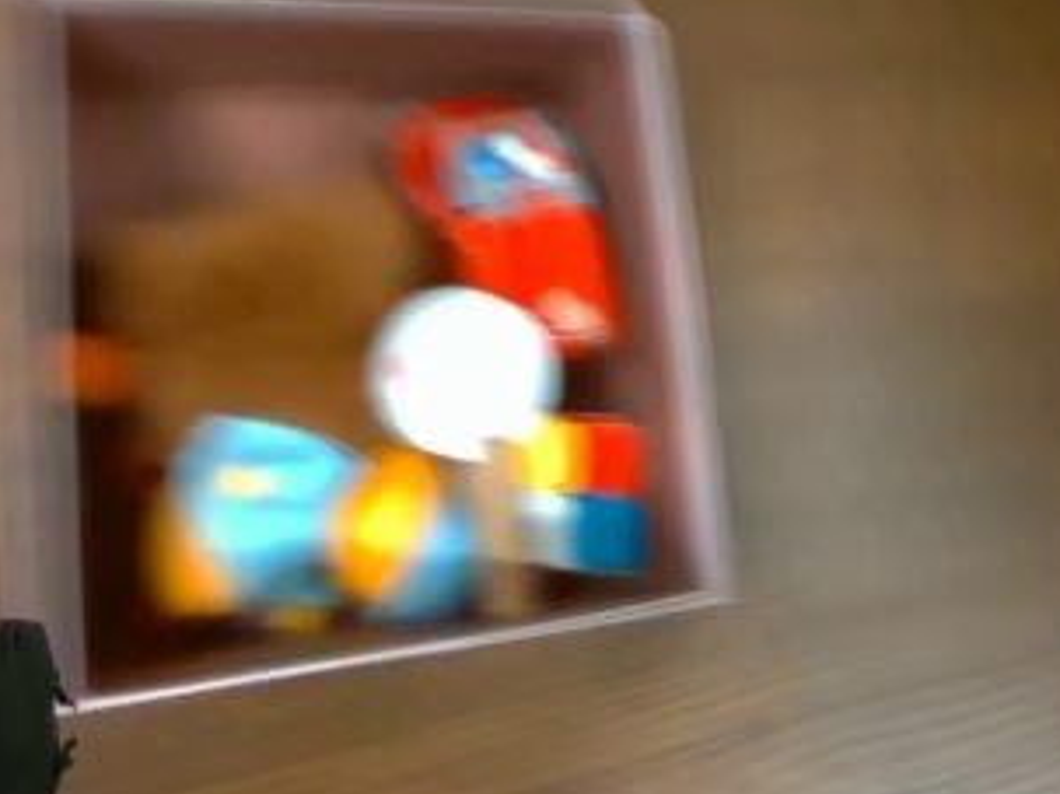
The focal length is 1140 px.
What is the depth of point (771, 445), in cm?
47.3
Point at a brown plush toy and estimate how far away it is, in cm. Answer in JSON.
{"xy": [250, 288], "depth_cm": 36.6}
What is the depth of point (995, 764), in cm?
48.2
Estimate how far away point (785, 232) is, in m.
0.495
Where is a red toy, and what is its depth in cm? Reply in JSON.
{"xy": [484, 155], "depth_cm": 38.7}
